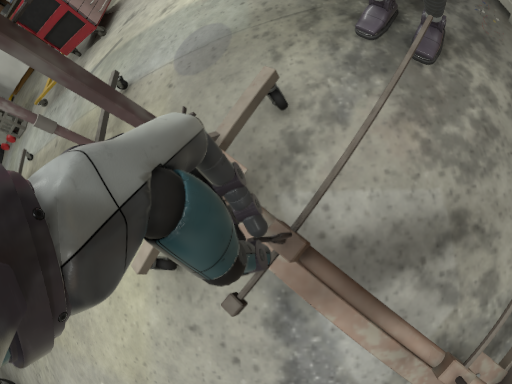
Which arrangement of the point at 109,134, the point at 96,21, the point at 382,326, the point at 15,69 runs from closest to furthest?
1. the point at 382,326
2. the point at 109,134
3. the point at 96,21
4. the point at 15,69

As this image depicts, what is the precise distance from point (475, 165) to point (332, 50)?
56.7cm

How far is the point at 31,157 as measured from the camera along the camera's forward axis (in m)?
1.539

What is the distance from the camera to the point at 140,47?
119.4 cm

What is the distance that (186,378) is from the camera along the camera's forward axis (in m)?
0.651

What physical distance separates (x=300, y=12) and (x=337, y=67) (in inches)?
13.64

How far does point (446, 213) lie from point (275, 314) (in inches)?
20.09

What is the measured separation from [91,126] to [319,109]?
1.217 metres

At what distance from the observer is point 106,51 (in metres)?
1.406

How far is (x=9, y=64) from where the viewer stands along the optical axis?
167.3 cm

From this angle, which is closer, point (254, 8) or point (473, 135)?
point (473, 135)

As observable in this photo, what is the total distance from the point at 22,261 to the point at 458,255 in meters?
0.711

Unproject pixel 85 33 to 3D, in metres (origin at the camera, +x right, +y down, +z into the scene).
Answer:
(-1.343, -1.249, 1.398)

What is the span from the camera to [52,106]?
1636 mm

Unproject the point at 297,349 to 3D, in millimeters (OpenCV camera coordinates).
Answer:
(108, 409, 564)

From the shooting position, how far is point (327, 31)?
749 millimetres

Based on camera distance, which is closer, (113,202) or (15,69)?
(113,202)

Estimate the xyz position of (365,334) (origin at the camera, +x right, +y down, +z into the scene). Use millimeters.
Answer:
(212, 276, 405)

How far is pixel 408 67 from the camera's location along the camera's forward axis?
614mm

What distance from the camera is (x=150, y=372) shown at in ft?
2.307

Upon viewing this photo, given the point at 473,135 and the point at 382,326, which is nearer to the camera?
the point at 382,326

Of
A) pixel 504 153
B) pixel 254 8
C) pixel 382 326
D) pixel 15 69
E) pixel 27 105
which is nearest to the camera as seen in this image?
pixel 382 326

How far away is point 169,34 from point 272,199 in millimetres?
1077
